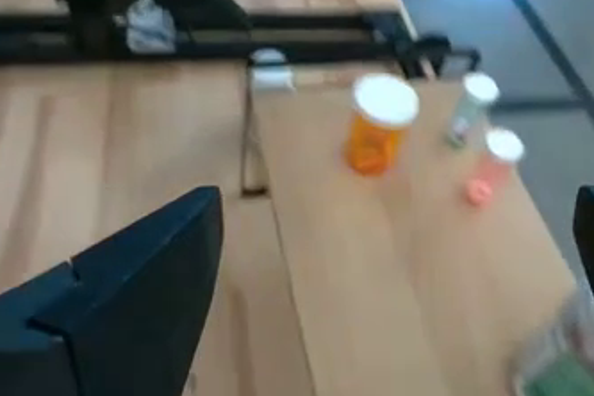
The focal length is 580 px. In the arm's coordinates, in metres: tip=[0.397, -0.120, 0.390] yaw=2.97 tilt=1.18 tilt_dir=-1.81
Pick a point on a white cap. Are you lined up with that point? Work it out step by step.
White cap: pixel (384, 93)
Going straight down, the gripper lands: below the image
Offset right in the image ≈ 0.037 m
Offset up in the image ≈ 0.237 m
Image right, in the arm's axes = (cos(yaw), sin(yaw)) = (cos(2.97), sin(2.97)) = (-0.985, 0.171)
Image up, in the arm's axes = (-sin(yaw), cos(yaw)) = (-0.171, -0.985)
Move = offset right · image right + offset up · image up = 0.037 · (-0.985, 0.171) + 0.237 · (-0.171, -0.985) = (-0.077, -0.227) m
New position = tip + move = (0.397, -0.120) + (-0.077, -0.227) = (0.320, -0.347) m
Length of the move = √((-0.077)² + (-0.227)²) = 0.240 m
Lined up (within 0.02 m)? 0.240 ≥ 0.02, so no
